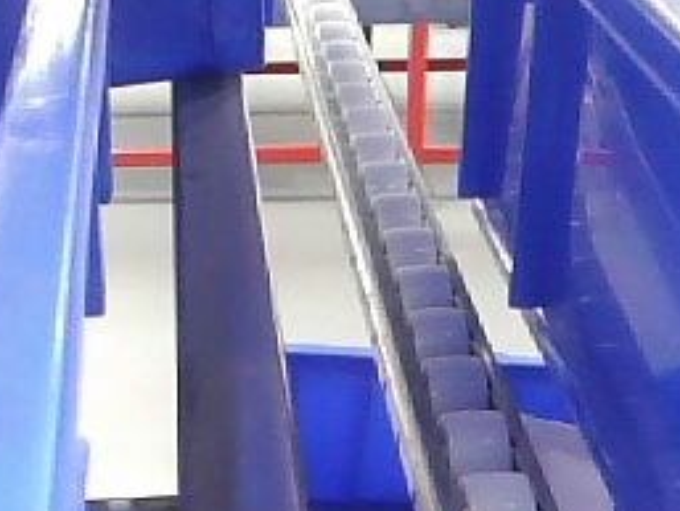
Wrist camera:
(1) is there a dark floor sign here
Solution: No.
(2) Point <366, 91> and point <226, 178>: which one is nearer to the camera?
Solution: Point <226, 178>.
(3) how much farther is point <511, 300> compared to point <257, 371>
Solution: 8.0 centimeters.
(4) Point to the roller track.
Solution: <453, 446>
